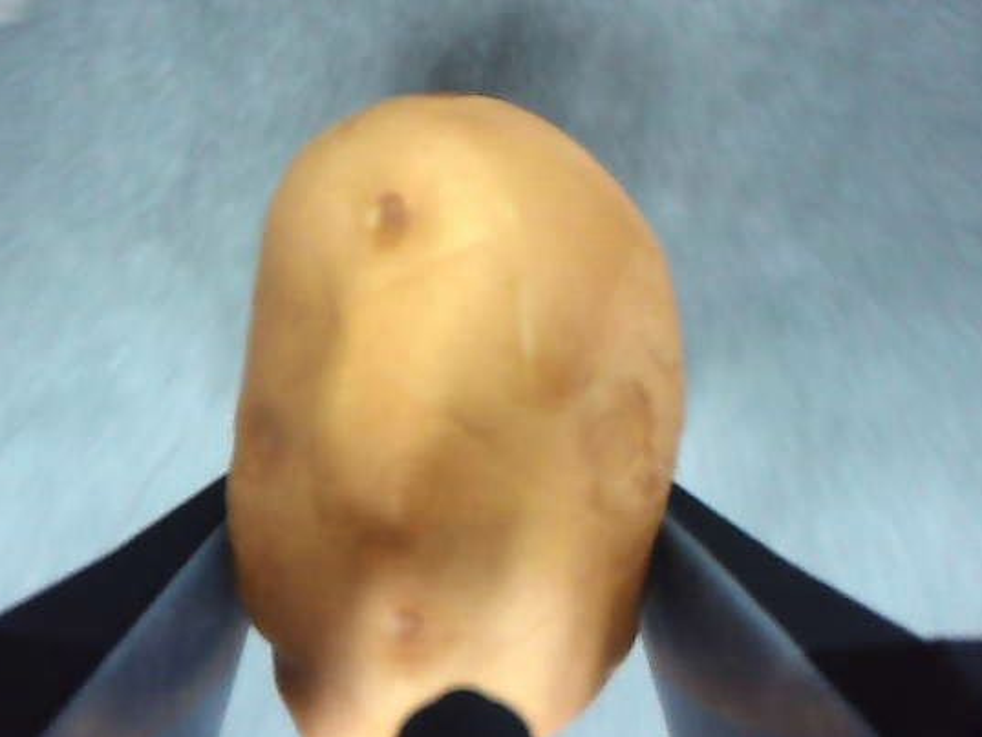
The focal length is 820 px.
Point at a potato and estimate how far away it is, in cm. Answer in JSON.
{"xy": [458, 428], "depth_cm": 7.9}
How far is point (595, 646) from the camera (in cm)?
9.0
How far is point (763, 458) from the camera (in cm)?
16.1
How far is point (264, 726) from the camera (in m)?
0.182
